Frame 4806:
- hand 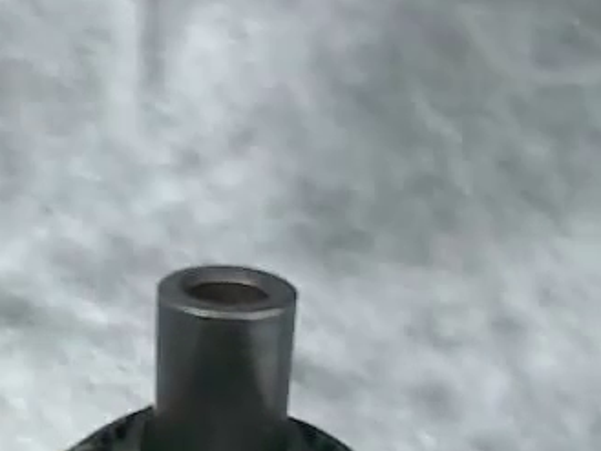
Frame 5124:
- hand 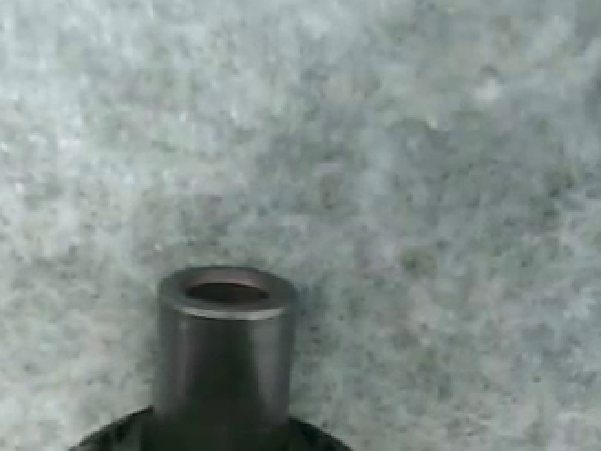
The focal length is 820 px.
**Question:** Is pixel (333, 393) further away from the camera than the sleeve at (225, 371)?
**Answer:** yes

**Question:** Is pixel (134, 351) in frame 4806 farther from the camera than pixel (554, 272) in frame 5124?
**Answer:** yes

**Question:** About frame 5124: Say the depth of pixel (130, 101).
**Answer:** 118 mm

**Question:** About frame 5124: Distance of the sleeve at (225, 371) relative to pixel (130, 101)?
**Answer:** 41 mm

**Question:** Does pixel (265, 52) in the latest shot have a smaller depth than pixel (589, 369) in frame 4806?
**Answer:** yes

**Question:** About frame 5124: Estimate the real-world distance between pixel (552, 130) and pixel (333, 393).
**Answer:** 50 mm

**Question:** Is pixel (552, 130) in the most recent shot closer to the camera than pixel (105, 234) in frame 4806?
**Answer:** yes

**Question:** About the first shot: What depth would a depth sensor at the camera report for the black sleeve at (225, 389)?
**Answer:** 105 mm

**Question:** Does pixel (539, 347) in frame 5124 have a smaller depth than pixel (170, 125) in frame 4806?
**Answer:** yes

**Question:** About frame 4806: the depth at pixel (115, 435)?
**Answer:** 114 mm

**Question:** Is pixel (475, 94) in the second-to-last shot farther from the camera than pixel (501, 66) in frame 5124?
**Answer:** yes

